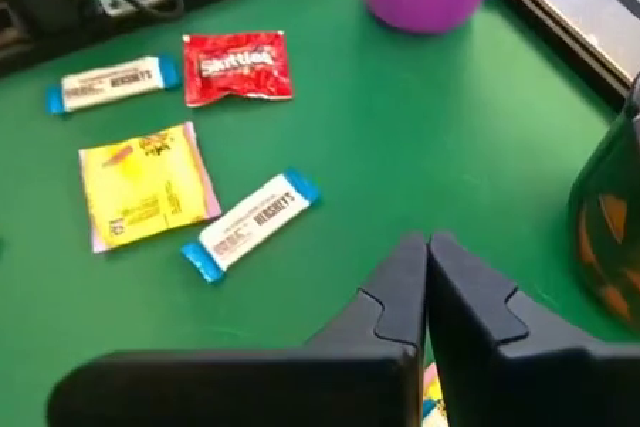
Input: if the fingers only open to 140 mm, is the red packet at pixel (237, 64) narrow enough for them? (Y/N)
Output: Y
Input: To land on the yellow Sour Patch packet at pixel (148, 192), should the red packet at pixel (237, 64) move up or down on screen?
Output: down
